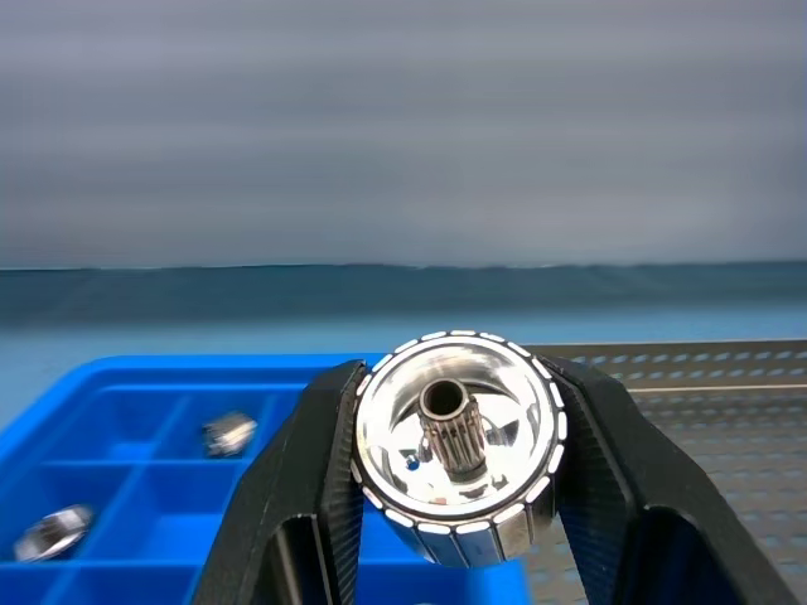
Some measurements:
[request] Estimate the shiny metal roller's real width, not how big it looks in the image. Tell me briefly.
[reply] Side to side, the width of the shiny metal roller is about 32 millimetres.
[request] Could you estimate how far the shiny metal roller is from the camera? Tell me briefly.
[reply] From where the picture was taken, the shiny metal roller is about 77 millimetres away.
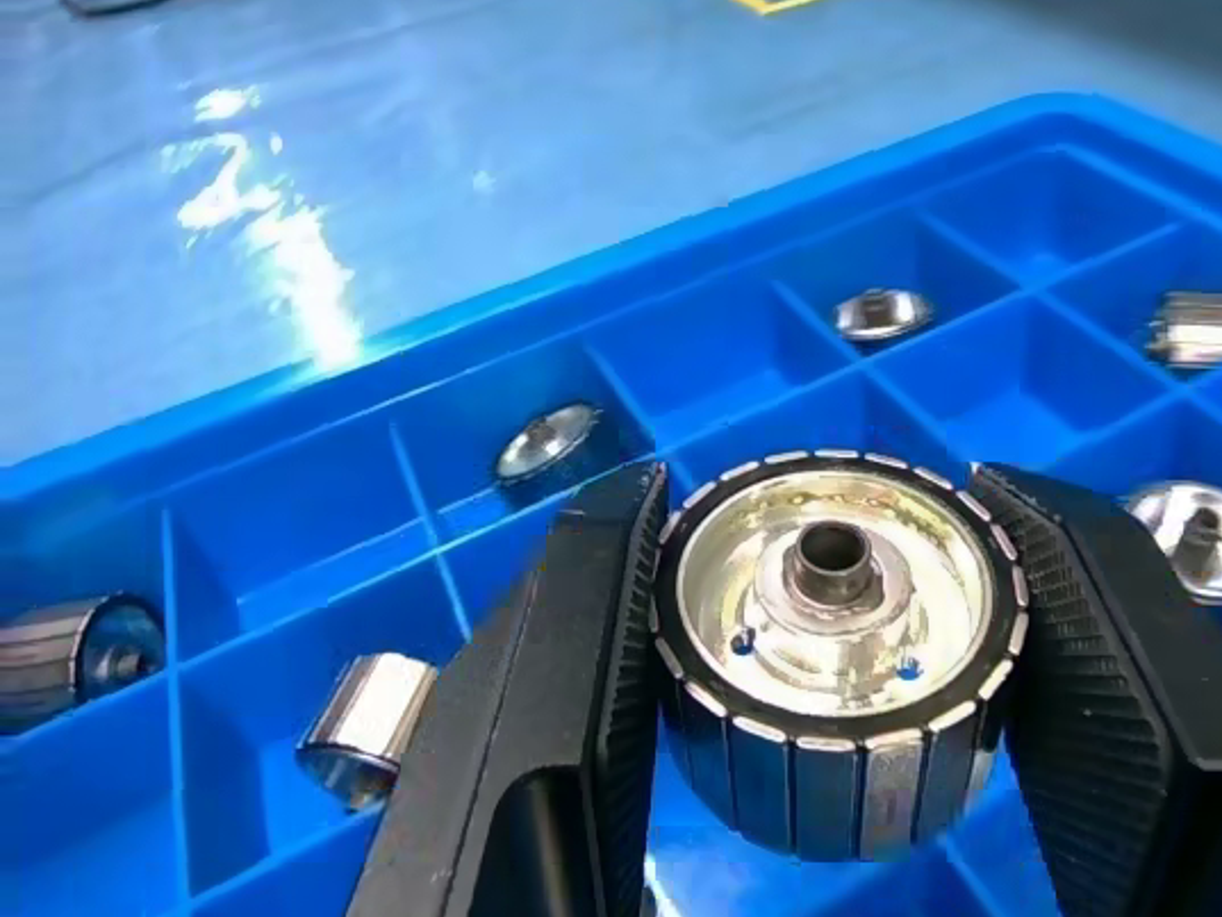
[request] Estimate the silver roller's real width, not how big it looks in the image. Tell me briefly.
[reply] Side to side, the width of the silver roller is about 30 millimetres.
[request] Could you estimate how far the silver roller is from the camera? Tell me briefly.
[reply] From where the picture was taken, the silver roller is about 77 millimetres away.
